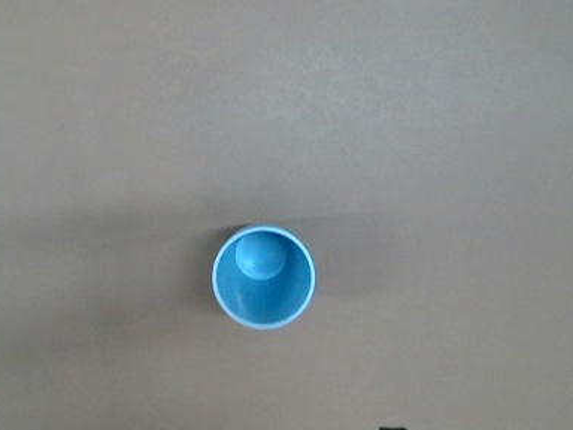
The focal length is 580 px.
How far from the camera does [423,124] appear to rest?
1.786ft

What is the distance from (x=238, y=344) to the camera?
1.833 feet

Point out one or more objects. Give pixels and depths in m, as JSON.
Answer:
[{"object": "cup", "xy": [261, 276], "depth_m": 0.549}]

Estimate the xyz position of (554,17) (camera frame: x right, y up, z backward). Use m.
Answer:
(0.241, 0.179, -0.540)

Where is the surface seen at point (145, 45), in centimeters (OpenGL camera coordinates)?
(-12.9, 15.4, -52.1)

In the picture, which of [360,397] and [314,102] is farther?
[360,397]

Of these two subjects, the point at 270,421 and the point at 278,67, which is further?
the point at 270,421

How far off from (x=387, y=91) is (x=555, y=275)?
24.0cm

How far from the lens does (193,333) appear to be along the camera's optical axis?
0.555 m

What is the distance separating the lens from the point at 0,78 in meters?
0.517

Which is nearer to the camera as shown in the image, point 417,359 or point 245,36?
point 245,36

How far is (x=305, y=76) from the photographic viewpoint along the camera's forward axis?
53.3 centimetres

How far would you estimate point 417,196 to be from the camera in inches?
21.72

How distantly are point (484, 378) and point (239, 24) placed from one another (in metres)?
0.412

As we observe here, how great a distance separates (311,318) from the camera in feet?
1.838

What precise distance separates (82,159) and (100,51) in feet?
0.327

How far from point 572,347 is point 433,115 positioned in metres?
0.265

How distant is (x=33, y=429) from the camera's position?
1.824 feet
